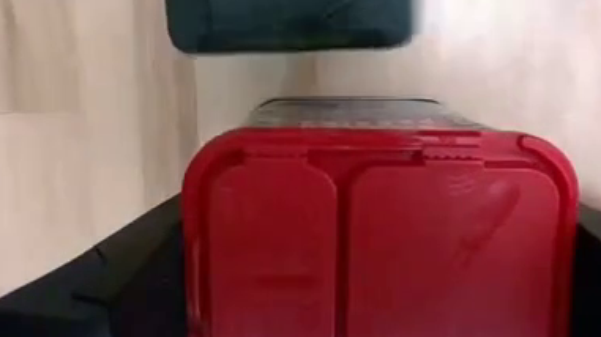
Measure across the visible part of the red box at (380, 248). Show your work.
Actual size ≈ 6.1 cm
Opposite edges: (186, 248), (571, 248)
Size in the image = 571 - 186 = 385 px
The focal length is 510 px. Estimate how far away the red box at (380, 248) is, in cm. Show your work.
Depth = focal length * actual size / size in the image = 510 * 6.1 / 385 = 8.1 cm
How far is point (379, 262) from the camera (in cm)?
7.9
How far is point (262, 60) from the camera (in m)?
0.20
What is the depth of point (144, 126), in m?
0.20
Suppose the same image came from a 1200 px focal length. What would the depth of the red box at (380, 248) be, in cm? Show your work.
Depth = focal length * actual size / size in the image = 1200 * 6.1 / 385 = 19.0 cm
